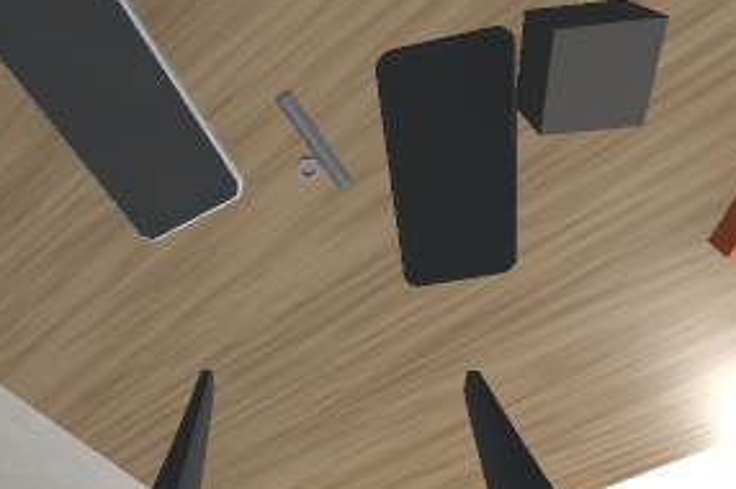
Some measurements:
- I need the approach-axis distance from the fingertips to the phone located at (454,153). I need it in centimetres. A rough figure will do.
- 20 centimetres
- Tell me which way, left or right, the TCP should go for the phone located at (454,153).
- right
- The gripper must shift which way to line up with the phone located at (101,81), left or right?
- left
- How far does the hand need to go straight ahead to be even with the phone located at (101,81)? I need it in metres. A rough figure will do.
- 0.20 metres
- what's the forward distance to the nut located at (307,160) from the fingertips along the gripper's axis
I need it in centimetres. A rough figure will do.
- 20 centimetres
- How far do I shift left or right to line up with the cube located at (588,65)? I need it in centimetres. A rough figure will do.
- 12 centimetres right
